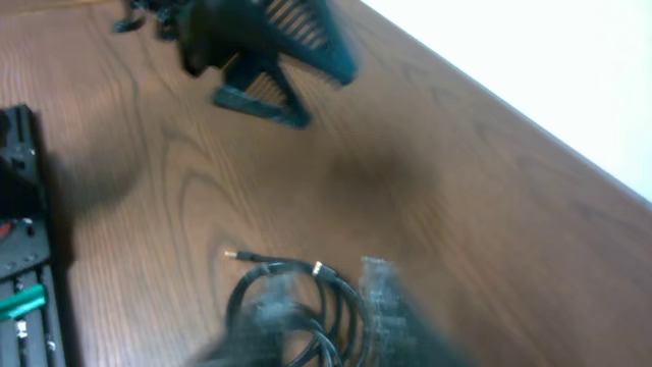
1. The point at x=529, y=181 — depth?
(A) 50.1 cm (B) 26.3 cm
(A)
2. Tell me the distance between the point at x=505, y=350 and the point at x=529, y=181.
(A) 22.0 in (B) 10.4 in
(B)
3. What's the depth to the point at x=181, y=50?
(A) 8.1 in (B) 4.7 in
(A)
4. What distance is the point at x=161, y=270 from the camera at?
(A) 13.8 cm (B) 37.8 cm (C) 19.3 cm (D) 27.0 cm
(B)
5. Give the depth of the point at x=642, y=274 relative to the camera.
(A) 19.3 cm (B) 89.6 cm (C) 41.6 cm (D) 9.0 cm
(C)
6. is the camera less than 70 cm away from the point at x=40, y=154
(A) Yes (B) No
(A)
